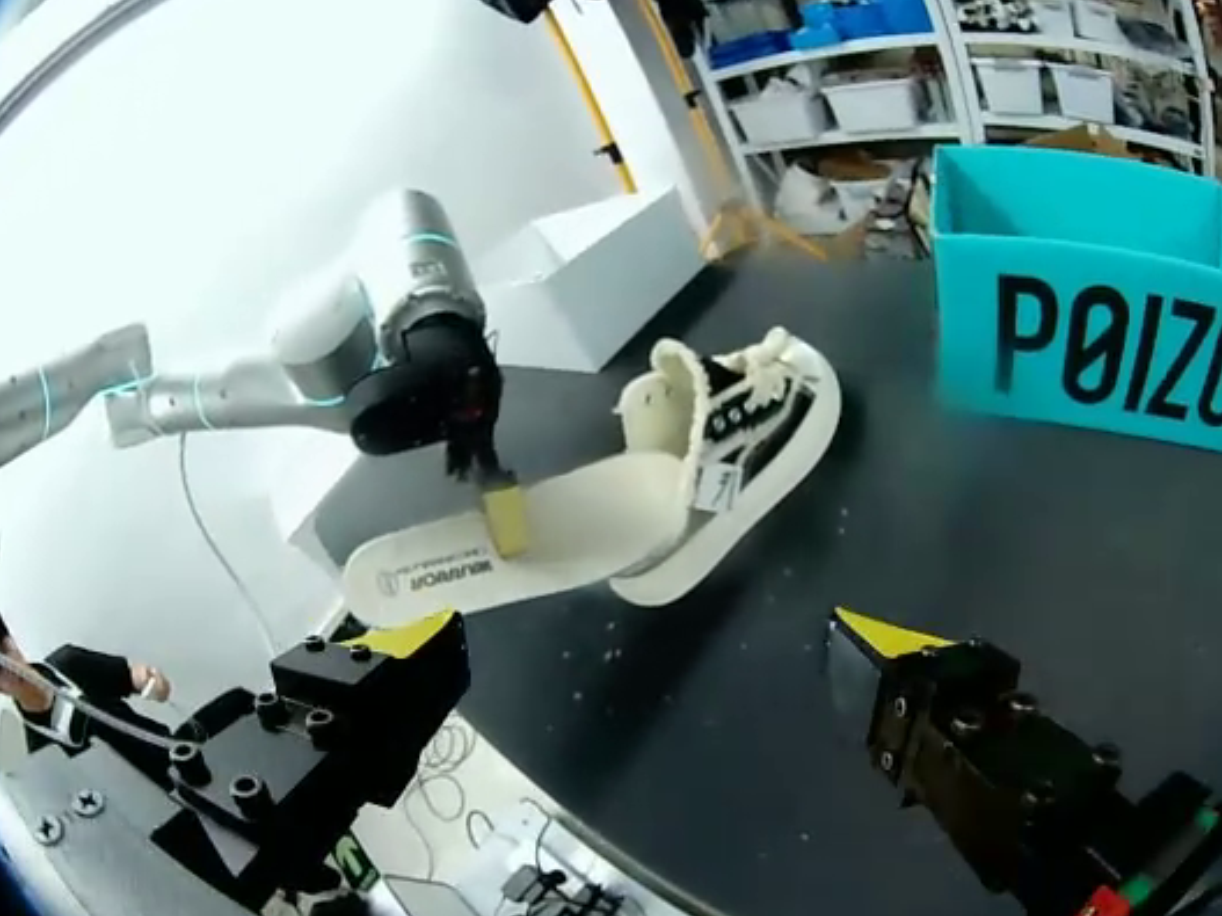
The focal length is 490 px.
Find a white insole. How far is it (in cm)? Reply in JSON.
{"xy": [608, 513], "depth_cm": 31.0}
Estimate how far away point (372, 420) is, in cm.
29.4
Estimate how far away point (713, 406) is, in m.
0.306
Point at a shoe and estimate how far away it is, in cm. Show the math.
Position in the image: (747, 418)
Edge pixels: (629, 385), (762, 517)
Span in pixels = √((762 - 629)² + (517 - 385)²) = 187 px
Physical span ≈ 13.8 cm
Depth = focal length · physical span / span in pixels = 490 · 13.8 / 187 = 36.2 cm
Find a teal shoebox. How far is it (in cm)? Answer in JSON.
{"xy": [1056, 325], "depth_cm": 24.4}
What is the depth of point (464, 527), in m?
0.285
